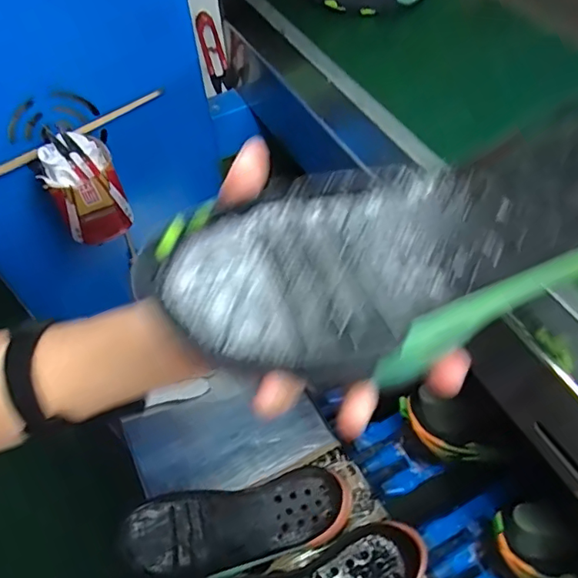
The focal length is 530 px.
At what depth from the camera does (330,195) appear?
10.98 inches

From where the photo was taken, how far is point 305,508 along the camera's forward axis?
605mm

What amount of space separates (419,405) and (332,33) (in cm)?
41.2

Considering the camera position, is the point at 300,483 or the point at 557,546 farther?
the point at 300,483

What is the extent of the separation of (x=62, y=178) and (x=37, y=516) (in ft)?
1.111

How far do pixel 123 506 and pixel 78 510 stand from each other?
0.151 feet

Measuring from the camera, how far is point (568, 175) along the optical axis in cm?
27.7

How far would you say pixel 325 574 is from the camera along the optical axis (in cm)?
56.1

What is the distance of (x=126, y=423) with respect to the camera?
0.701 m

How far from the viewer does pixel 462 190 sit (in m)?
0.271

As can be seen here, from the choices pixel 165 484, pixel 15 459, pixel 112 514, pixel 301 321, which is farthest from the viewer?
pixel 165 484

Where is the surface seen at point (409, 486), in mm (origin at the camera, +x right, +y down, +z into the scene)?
(152, 250, 673)

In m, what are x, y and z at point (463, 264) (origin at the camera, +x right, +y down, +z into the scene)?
(0.084, -0.012, 0.257)

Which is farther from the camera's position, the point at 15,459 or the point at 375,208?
the point at 15,459

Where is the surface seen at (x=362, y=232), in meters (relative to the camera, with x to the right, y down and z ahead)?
(0.038, -0.029, 0.274)

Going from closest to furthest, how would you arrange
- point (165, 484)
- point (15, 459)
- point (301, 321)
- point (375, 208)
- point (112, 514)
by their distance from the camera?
point (301, 321), point (375, 208), point (15, 459), point (112, 514), point (165, 484)

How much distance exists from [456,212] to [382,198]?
0.122 feet

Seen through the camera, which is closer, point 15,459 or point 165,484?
point 15,459

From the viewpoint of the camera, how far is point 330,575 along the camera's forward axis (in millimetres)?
560

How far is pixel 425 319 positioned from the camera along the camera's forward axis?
22.3 centimetres

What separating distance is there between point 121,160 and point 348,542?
48.9 centimetres

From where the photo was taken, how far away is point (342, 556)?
569 mm

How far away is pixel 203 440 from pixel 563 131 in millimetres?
549
